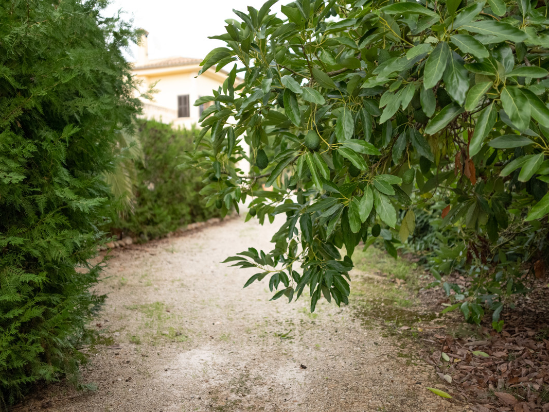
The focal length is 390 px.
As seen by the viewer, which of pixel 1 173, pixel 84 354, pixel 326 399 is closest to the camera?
pixel 1 173

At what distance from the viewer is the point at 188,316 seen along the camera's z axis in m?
4.30

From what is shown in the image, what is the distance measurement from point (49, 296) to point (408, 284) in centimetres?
417

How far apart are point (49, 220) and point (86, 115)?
733 millimetres

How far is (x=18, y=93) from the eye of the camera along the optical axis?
231 centimetres

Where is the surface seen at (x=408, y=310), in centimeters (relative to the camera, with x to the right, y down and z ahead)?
(144, 112, 422)

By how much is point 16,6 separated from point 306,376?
3024 millimetres

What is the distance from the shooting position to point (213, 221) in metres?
10.5

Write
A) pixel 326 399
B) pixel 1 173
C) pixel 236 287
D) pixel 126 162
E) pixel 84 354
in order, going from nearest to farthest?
pixel 1 173, pixel 326 399, pixel 84 354, pixel 236 287, pixel 126 162

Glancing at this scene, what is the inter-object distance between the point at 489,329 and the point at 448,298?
3.15 ft

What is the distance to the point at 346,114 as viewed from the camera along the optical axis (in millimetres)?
1805

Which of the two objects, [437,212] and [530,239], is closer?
[530,239]

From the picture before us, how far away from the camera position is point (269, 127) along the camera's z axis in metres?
2.73

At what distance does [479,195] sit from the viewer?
2380 millimetres

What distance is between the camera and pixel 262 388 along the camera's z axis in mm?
2796

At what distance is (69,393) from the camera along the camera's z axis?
2714 mm

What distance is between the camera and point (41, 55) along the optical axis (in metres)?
2.41

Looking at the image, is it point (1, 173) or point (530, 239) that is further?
point (530, 239)

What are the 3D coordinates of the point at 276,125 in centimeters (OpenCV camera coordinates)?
(1, -50, 244)

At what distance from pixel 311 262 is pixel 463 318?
2.39m

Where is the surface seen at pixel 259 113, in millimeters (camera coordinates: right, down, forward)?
(-77, -480, 2038)

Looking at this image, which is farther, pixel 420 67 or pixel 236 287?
pixel 236 287

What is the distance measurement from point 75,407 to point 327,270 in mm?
1870
